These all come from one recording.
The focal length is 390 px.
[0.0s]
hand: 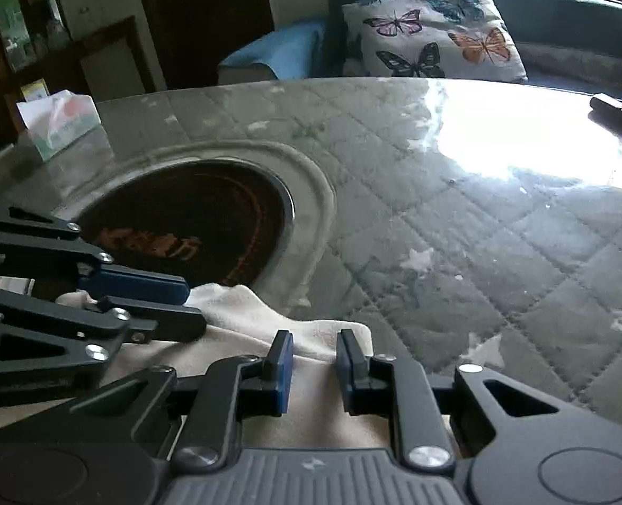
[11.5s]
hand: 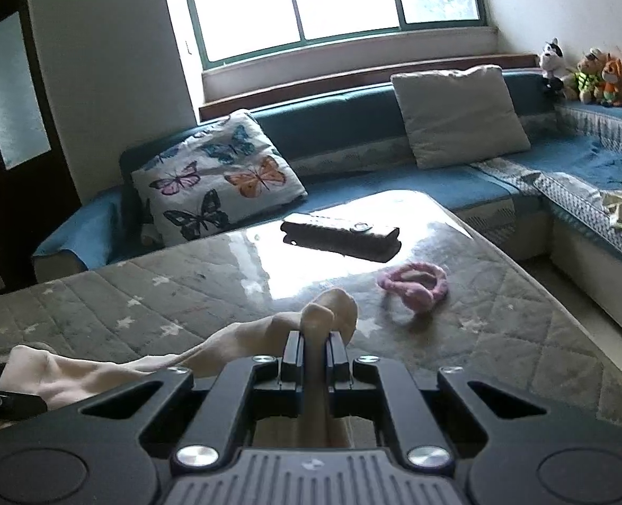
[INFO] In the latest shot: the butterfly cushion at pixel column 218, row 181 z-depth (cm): 149.3
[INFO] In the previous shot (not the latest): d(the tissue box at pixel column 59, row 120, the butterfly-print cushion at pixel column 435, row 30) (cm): 124.5
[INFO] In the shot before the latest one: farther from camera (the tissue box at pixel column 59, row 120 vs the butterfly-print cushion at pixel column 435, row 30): butterfly-print cushion
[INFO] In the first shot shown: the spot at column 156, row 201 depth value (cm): 33.1
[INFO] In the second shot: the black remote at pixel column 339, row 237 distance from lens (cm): 46.5
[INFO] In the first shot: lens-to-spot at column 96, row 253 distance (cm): 17.3
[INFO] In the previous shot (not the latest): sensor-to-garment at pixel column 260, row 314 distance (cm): 18.2
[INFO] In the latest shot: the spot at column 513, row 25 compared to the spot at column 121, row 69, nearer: spot at column 121, row 69
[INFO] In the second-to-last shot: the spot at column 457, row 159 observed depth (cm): 30.0
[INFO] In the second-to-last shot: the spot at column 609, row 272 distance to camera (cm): 18.7
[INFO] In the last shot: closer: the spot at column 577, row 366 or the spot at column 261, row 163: spot at column 577, row 366
